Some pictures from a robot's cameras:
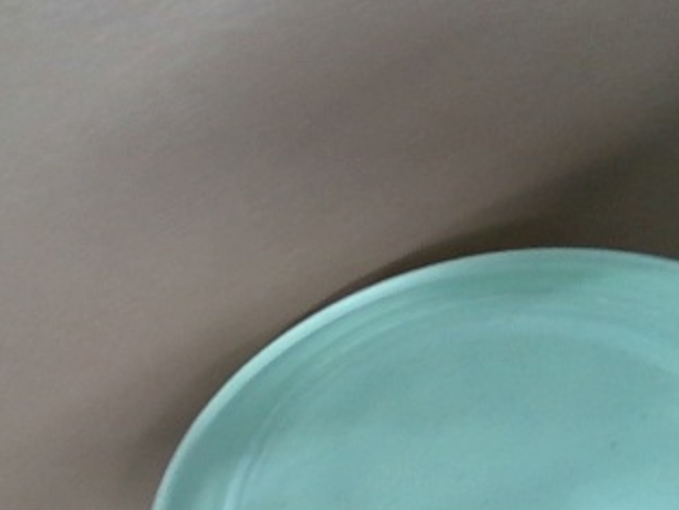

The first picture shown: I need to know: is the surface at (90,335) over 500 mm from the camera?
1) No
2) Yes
1)

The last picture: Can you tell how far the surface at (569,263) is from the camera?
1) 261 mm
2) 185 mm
2)

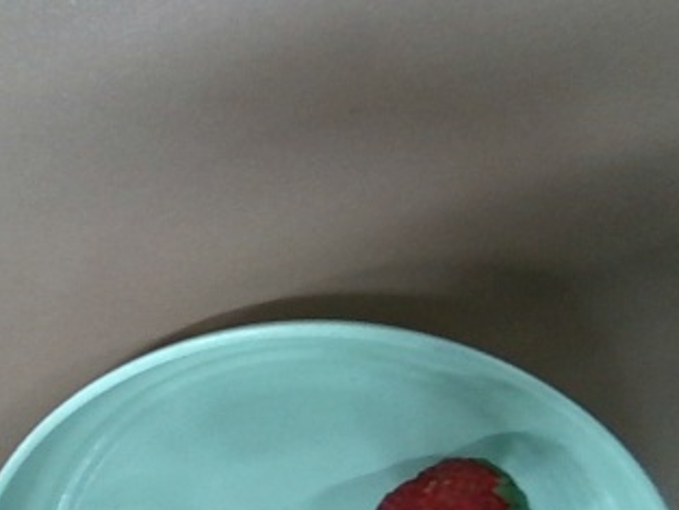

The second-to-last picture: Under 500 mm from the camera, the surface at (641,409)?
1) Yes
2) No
1)

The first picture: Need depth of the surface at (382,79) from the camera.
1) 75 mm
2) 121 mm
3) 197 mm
3)

